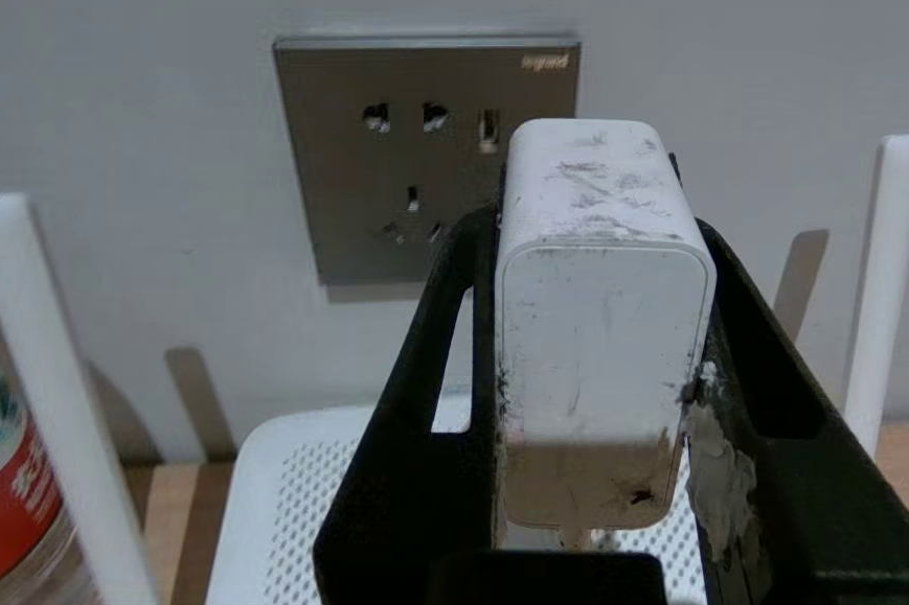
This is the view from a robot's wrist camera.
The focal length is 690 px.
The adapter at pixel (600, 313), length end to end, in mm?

69 millimeters.

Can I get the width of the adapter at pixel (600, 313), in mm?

It's about 29 millimeters across.

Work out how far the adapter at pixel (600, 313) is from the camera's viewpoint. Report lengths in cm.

Somewhere near 9.3 centimeters.

